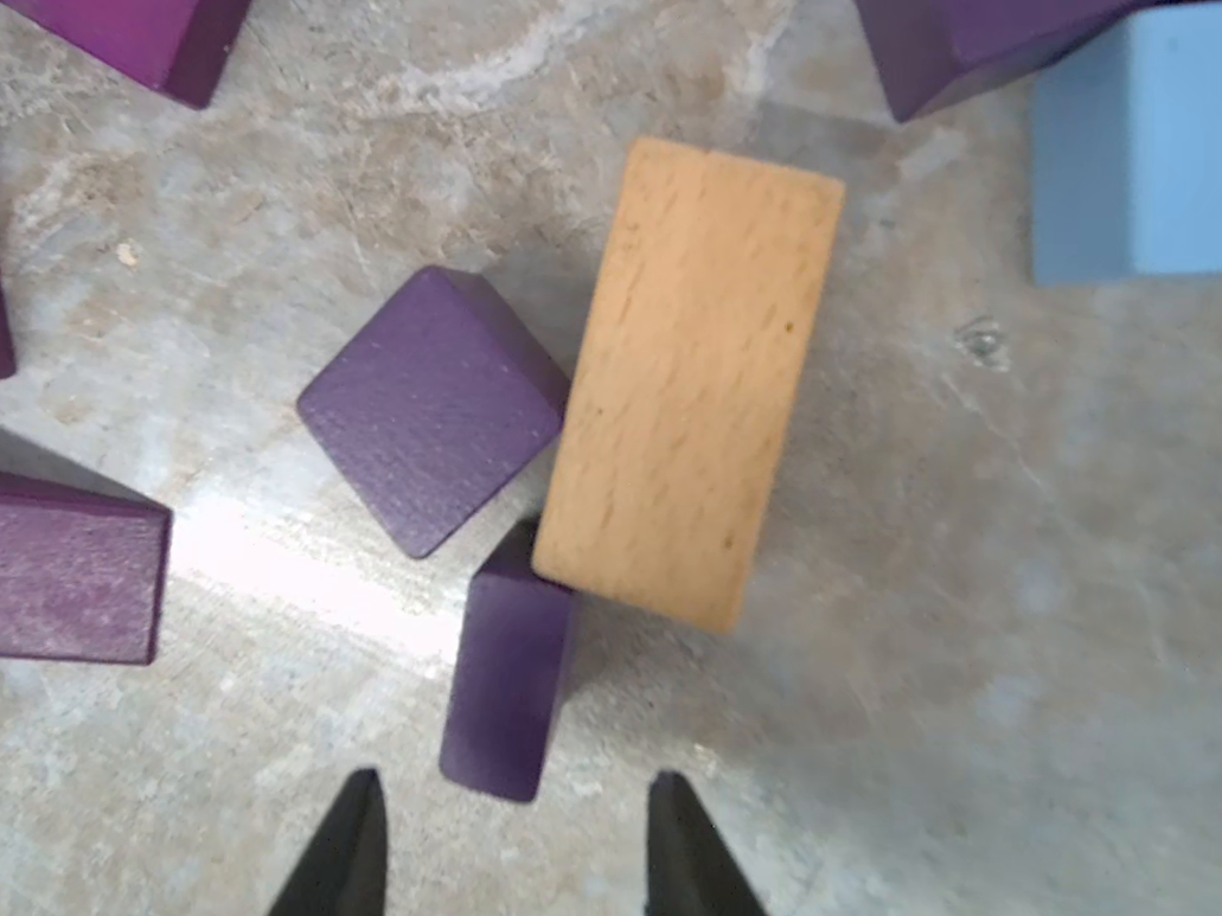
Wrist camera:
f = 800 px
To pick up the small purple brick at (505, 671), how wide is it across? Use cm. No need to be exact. ~2 cm
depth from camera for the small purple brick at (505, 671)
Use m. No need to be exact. ~0.13 m
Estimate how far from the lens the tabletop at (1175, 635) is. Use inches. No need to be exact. ~6 in
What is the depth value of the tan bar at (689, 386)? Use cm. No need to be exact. ~13 cm
